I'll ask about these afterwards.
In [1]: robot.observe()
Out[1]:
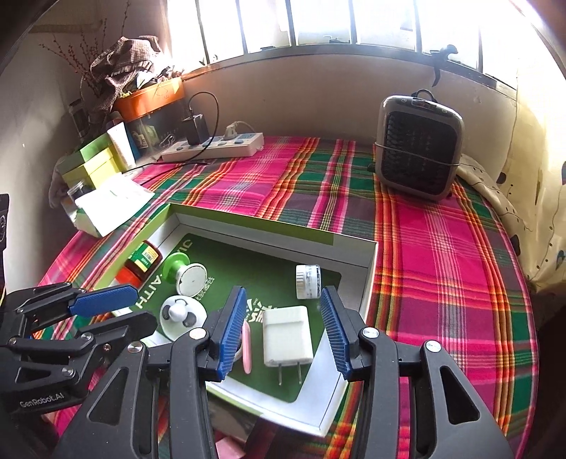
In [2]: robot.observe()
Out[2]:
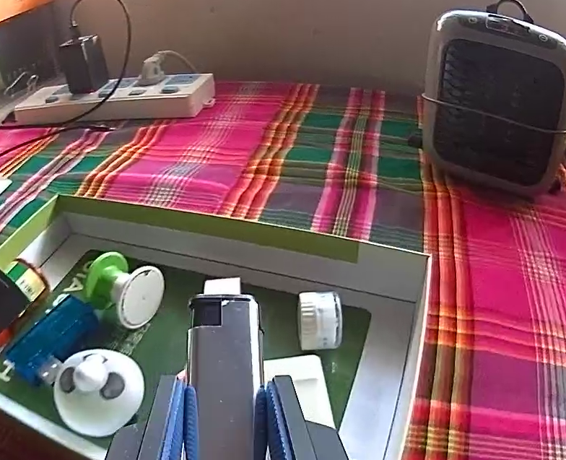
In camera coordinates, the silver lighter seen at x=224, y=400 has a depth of 11.4 cm.
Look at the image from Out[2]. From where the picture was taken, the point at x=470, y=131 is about 31.1 cm away.
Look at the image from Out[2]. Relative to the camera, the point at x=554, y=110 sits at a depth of 26.8 cm.
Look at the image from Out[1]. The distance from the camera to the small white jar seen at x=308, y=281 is 15.8 cm.
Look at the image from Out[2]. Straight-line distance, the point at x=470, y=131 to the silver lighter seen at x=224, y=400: 28.1 cm.
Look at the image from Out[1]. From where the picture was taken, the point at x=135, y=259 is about 18.9 cm away.
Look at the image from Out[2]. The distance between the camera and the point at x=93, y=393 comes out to 17.2 cm.
